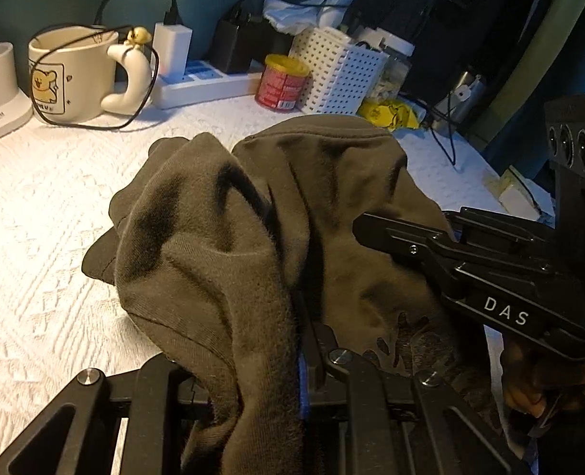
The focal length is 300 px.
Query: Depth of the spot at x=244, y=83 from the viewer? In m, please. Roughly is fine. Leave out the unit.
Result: 0.32
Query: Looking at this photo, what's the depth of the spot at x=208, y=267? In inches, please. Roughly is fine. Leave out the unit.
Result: 3
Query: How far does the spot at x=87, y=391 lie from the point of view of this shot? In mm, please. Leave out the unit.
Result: 56
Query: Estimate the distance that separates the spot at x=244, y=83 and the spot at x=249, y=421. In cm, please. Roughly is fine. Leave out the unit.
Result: 35
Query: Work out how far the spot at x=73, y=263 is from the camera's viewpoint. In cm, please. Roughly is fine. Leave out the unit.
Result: 14
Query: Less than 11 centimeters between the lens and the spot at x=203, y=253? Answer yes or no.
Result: Yes
